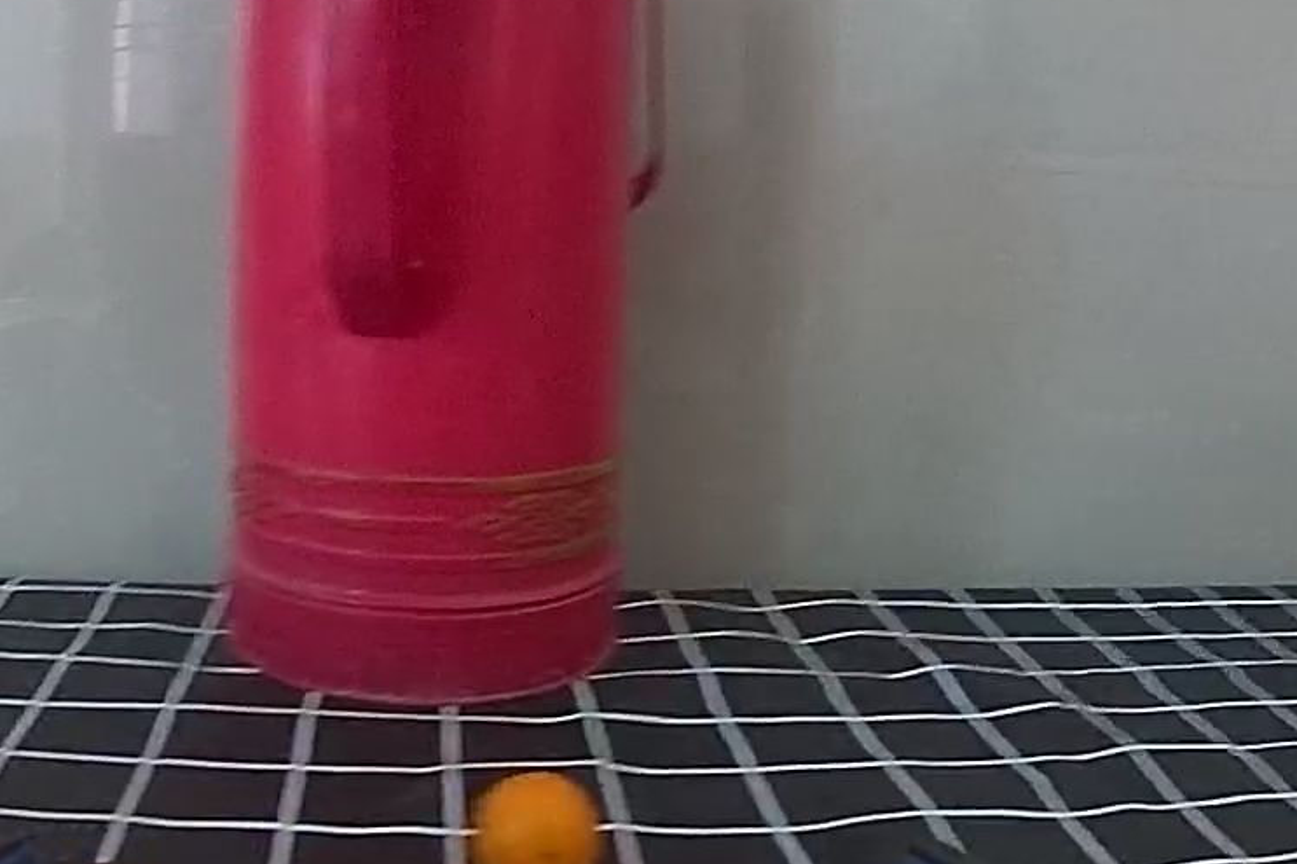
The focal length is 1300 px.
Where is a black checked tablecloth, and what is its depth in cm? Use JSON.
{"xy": [1201, 756], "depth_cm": 39.0}
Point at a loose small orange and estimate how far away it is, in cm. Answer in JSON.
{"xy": [538, 824], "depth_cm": 30.3}
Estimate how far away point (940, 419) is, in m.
0.57
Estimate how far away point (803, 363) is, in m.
0.56
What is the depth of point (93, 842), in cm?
33.0
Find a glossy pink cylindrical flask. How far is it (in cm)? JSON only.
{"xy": [428, 201], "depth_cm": 38.8}
